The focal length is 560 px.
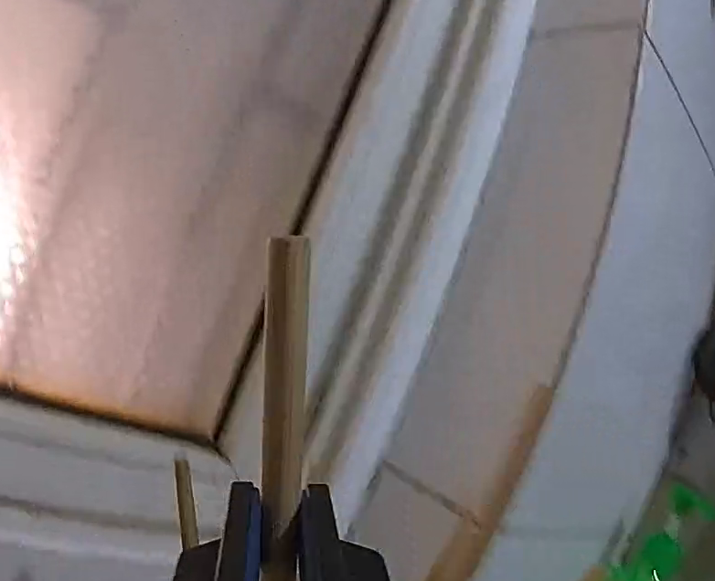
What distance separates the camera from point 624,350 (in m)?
0.329

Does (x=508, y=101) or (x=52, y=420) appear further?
(x=508, y=101)

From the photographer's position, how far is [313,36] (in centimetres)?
36.4

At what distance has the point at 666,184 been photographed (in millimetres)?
340

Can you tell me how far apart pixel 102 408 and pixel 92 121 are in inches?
6.88

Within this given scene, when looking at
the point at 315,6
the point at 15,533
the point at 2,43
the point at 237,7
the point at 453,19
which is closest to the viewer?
the point at 15,533

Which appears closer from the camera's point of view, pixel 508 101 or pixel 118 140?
pixel 118 140

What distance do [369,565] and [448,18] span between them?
40.9 cm

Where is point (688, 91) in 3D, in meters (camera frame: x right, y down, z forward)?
(0.256, -0.155, 0.356)

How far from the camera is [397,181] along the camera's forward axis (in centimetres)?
38.6

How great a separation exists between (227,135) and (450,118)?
5.93 inches

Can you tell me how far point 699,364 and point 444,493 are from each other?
0.287 m

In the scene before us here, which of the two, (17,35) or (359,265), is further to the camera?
(359,265)

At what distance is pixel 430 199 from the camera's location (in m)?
0.362

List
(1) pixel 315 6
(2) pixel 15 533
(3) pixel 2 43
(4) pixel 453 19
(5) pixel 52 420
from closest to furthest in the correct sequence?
(2) pixel 15 533
(3) pixel 2 43
(5) pixel 52 420
(1) pixel 315 6
(4) pixel 453 19

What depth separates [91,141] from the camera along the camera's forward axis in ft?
0.937

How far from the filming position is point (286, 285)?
100 mm

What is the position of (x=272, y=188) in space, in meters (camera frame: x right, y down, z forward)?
(-0.054, -0.068, 0.364)

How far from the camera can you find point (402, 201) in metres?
0.375

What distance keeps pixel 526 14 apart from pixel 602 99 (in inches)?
4.24

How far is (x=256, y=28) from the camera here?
0.337m

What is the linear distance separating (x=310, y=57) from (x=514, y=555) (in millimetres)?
345

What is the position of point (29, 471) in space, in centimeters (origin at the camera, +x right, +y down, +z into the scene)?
(-18.0, 9.9, 26.1)
